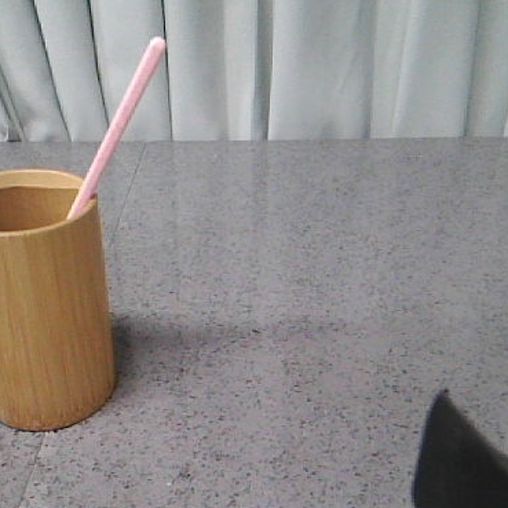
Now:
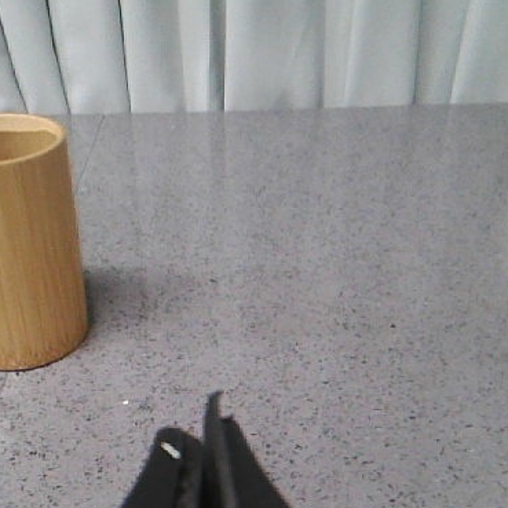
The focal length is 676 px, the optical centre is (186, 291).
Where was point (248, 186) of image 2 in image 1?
[292, 225]
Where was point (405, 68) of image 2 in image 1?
[457, 99]
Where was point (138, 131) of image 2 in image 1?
[180, 161]
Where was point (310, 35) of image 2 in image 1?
[359, 64]
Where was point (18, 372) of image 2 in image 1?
[54, 431]
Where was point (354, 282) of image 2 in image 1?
[404, 338]
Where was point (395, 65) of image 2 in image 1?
[447, 96]
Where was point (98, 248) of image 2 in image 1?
[138, 290]
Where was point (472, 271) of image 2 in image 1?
out of view
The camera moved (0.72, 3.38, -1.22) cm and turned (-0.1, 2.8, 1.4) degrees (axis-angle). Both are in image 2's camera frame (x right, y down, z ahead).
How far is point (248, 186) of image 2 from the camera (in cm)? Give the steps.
In image 1: (292, 225)
Lens distortion: small
Without the rotation = (292, 225) rotated by (0.1, -2.8, -1.4) degrees = (257, 222)
Disparity in y = 222 - 186 = 36 px
Pixels from centre = 222 - 291 = -69 px
Depth = (focal length × move down - pixels from centre × move ahead) / disparity = (676 × 3.38 - (-69) × (-1.22)) / 36 = (2284.88 - 84.18) / 36 = 2200.7 / 36 = 61.1 cm
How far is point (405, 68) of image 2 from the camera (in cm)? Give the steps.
In image 1: (457, 99)
Lens distortion: small
Without the rotation = (457, 99) rotated by (0.1, -2.8, -1.4) degrees = (415, 95)
Disparity in y = 95 - 68 = 27 px
Pixels from centre = 95 - 291 = -196 px
Depth = (focal length × move down - pixels from centre × move ahead) / disparity = (676 × 3.38 - (-196) × (-1.22)) / 27 = (2284.88 - 239.12) / 27 = 2045.76 / 27 = 75.8 cm
